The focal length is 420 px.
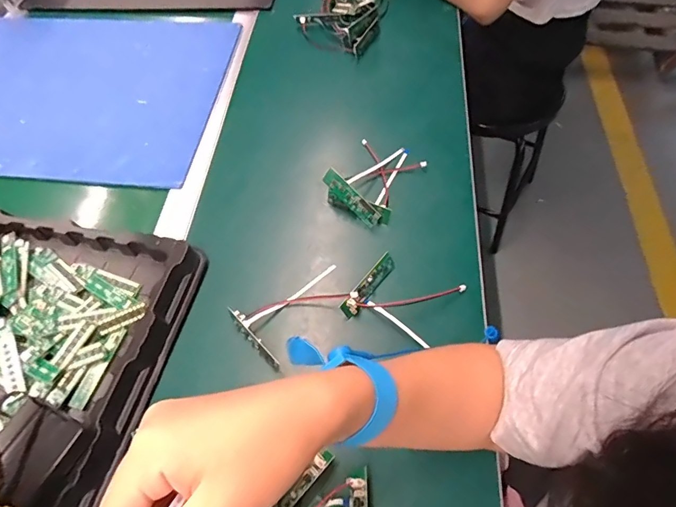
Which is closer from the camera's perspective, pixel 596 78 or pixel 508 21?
pixel 508 21

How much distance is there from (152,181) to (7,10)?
583mm

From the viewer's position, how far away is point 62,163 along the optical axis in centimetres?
58.9

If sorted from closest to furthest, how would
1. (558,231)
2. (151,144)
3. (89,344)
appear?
1. (89,344)
2. (151,144)
3. (558,231)

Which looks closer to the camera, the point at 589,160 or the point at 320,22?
the point at 320,22

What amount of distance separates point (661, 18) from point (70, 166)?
206.7 cm

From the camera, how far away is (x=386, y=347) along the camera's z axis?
1.429 ft

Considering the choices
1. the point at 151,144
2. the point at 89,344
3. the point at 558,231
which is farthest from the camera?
the point at 558,231

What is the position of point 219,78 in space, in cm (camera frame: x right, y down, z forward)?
(-18.4, -27.2, 66.5)

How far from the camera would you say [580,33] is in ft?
2.898

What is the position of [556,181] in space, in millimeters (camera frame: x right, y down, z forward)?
(751, -245, 1437)

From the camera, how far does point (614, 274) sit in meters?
1.428

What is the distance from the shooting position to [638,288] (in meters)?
1.412

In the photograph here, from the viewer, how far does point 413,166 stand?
0.541 metres

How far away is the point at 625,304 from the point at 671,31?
1027 mm

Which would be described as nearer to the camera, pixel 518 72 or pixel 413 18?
pixel 413 18

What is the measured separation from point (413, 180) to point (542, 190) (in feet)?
3.516

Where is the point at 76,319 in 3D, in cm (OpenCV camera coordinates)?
(-27.0, 6.8, 43.7)

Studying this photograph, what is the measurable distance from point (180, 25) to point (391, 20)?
0.362 metres

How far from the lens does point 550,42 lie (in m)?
0.892

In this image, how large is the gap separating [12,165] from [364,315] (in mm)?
534

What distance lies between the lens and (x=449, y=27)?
71.3 cm

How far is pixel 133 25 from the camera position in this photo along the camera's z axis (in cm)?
74.0
